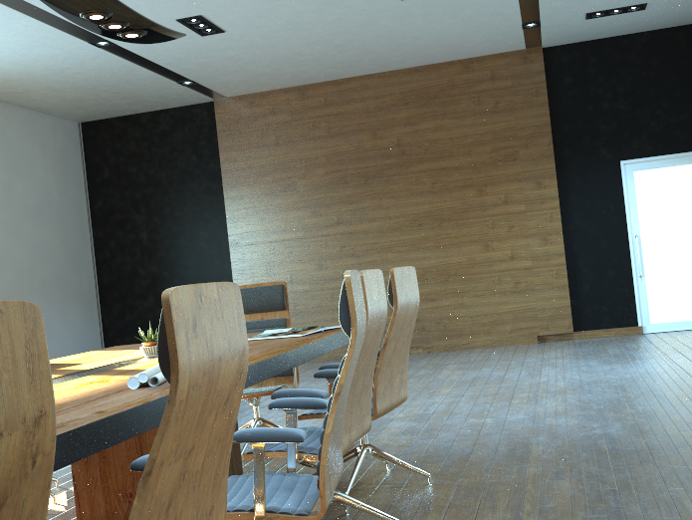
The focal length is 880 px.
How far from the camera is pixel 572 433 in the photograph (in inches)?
212

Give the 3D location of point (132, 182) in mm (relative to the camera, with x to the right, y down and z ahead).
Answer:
(-3025, -1095, 12523)

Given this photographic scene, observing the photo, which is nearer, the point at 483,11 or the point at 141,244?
the point at 483,11

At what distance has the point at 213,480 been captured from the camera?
2.14m

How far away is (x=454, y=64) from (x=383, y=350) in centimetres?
772

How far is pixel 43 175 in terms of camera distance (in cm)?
1167

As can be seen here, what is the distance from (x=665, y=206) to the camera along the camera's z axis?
429 inches

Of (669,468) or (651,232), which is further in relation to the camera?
(651,232)

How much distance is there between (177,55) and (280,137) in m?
2.48

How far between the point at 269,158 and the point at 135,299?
2.80m

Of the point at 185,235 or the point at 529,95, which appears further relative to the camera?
the point at 185,235

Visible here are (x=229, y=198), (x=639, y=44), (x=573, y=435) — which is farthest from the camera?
(x=229, y=198)

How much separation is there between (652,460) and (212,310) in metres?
3.26

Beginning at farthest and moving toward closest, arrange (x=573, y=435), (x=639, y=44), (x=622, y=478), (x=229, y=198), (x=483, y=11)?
(x=229, y=198) > (x=639, y=44) > (x=483, y=11) > (x=573, y=435) > (x=622, y=478)

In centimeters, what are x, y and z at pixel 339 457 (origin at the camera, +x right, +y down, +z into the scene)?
(-2, 68, 303)

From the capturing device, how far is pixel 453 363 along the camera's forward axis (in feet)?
32.7

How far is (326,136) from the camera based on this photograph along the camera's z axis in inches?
463

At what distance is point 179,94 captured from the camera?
11.6 metres

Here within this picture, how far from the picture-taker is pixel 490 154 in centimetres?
1126

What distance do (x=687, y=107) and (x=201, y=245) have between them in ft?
21.6

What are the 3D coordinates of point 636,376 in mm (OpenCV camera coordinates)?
(2465, 984, 7477)

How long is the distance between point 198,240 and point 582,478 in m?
8.73

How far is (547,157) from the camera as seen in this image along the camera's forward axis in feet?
36.4
